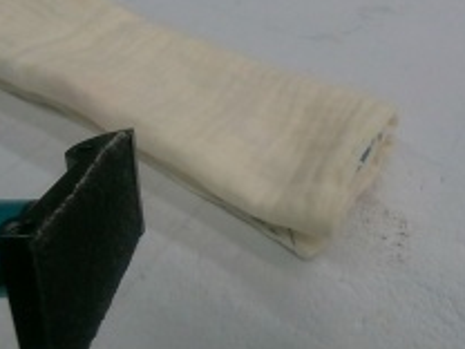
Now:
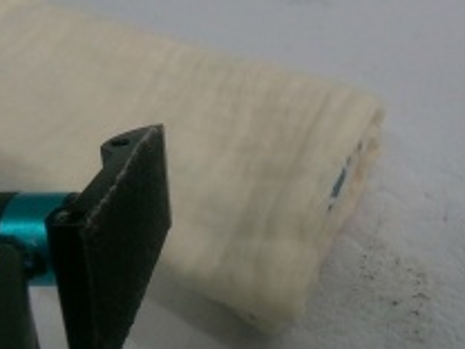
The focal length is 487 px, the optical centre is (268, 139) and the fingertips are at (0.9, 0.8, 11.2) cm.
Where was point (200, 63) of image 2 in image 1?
[265, 74]
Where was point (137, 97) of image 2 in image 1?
[218, 91]
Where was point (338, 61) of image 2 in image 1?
[349, 81]
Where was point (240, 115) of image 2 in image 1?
[295, 110]
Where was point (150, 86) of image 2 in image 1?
[228, 85]
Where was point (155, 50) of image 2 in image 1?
[232, 62]
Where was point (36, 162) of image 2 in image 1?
[150, 123]
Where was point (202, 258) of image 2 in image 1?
[267, 195]
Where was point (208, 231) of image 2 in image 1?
[270, 181]
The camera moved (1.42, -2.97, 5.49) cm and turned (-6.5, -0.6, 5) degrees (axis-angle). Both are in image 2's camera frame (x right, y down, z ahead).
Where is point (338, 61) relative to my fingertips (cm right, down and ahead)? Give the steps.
Same point in image 1: (349, 81)
Lens distortion: small
Corrected for the turn = (349, 81) rotated by (6.5, 0.6, -5) degrees = (348, 17)
Shift in y = 17 - 61 = -44 px
Pixels from centre = 17 - 139 = -122 px
Depth = (focal length · move down - pixels from centre · move ahead) / shift = (487 · (-2.97) - (-122) · 5.49) / (-44) = (-1446.39 - (-669.78)) / (-44) = -776.61 / (-44) = 17.7 cm
Right of the camera = (x - centre x) · depth / focal length = (338 - 268) · 17.7 / 487 = 2.5 cm
Down from the camera = (y - centre y) · depth / focal length = (61 - 139) · 17.7 / 487 = -2.8 cm
Offset = (right, down, depth) - fingertips = (2.5, -2.8, 17.7) - (0.9, 0.8, 11.2) = (1.6, -3.6, 6.5) cm
Between the fingers? no
